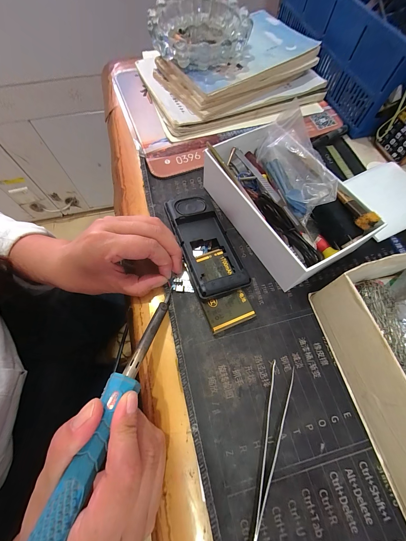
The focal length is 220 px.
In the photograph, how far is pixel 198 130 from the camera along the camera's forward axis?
1.015 feet

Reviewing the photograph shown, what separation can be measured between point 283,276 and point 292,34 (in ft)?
1.294

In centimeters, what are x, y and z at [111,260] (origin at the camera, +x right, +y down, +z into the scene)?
(-7.9, -0.8, 19.0)

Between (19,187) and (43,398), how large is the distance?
3.408ft

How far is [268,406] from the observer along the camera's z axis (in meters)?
0.185

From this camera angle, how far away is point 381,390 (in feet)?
0.528

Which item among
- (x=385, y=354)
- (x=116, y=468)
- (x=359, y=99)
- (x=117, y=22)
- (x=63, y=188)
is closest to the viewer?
(x=116, y=468)

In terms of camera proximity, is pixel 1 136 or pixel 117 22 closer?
pixel 117 22

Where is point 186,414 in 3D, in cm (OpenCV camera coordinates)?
(-1.4, 12.2, 18.3)

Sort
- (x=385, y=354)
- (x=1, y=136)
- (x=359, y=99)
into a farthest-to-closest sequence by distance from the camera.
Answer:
(x=1, y=136), (x=359, y=99), (x=385, y=354)

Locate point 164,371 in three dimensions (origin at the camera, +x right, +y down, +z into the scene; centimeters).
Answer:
(-3.5, 9.3, 19.9)

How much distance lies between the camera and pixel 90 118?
0.793 metres

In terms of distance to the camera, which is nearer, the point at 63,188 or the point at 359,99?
the point at 359,99

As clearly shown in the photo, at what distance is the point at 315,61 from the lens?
33.9 cm

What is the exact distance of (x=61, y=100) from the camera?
74.2cm

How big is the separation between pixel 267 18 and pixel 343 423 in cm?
56.0

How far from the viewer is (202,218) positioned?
0.815 ft

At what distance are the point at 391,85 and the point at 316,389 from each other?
363 millimetres

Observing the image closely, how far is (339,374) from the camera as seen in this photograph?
197 millimetres

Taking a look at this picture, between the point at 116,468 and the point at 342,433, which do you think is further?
the point at 342,433

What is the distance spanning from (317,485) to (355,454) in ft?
0.127

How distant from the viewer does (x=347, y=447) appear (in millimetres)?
174

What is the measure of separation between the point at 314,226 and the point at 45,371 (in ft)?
1.262
